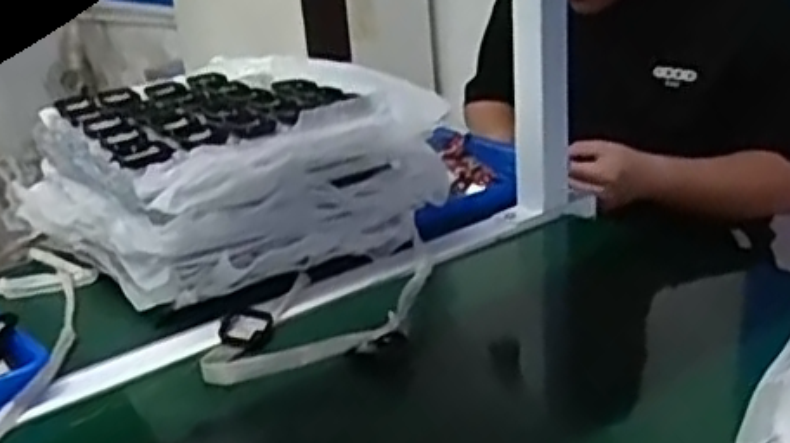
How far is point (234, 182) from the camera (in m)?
0.895
